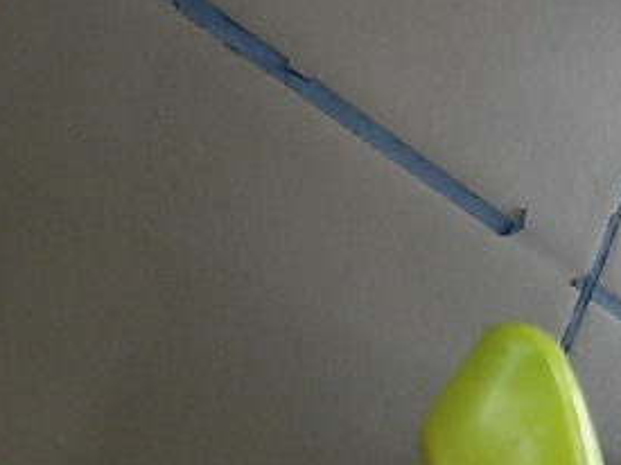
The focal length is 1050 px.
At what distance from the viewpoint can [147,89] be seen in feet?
1.25

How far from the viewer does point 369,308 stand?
1.587ft

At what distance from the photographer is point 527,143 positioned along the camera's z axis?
0.54 m

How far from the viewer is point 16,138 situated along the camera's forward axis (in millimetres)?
353

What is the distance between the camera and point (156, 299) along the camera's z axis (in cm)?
40.5

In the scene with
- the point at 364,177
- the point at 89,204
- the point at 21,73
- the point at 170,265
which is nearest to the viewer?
the point at 21,73

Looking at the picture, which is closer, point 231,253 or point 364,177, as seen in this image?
point 231,253

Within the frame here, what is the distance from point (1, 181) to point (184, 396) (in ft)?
0.39

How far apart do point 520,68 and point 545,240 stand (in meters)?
0.10

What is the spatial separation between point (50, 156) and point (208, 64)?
2.79 inches

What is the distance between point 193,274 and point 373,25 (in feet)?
0.43

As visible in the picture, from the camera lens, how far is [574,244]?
1.915ft

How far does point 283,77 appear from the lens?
0.42 m

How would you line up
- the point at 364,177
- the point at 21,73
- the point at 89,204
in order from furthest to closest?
the point at 364,177 → the point at 89,204 → the point at 21,73

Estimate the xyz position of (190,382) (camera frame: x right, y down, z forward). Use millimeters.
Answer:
(-47, 59, 425)

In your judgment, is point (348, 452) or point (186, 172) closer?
point (186, 172)

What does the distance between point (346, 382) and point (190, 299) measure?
0.335 ft

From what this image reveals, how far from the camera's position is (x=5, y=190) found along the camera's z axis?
13.98 inches

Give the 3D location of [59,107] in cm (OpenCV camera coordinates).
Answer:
(-8.5, -4.3, 36.0)

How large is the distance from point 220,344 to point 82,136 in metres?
0.11

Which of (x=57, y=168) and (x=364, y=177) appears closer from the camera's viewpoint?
(x=57, y=168)

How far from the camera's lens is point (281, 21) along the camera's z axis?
41.4 cm

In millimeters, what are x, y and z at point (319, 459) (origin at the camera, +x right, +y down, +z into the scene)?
(4, 102, 483)
